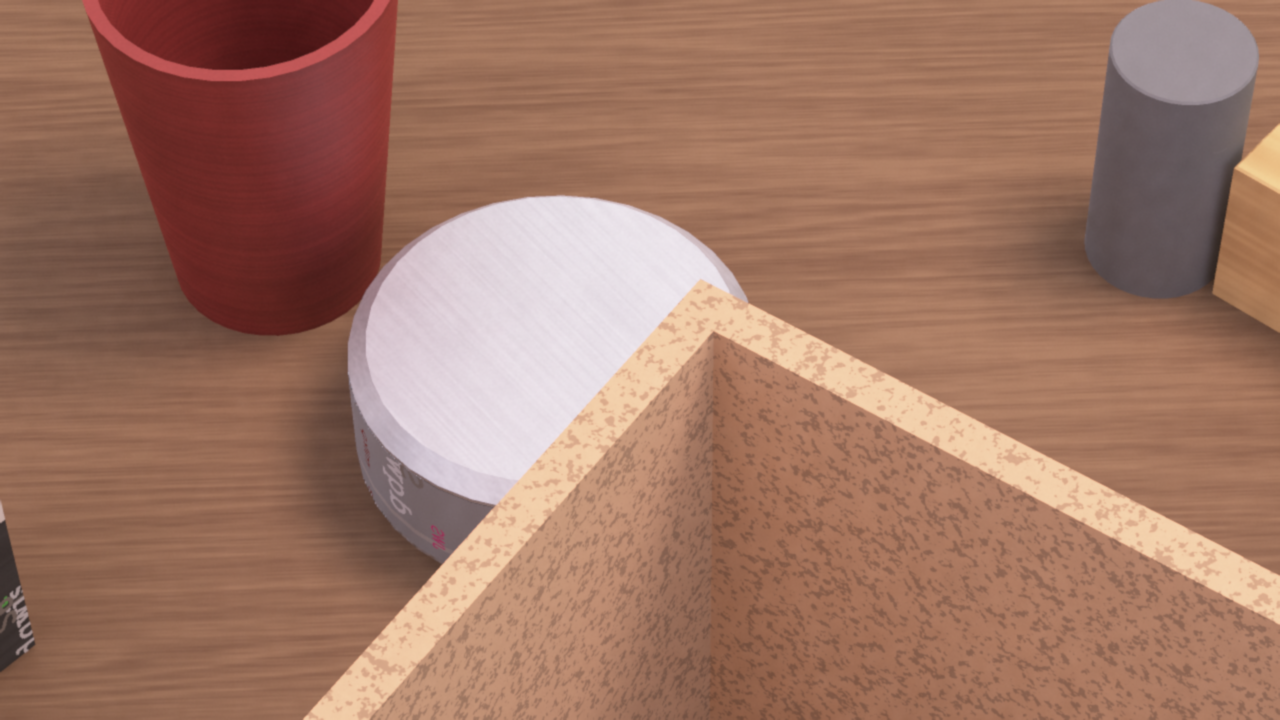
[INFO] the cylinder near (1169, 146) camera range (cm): 74.7
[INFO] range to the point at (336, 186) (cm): 74.5
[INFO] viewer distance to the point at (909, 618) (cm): 51.1
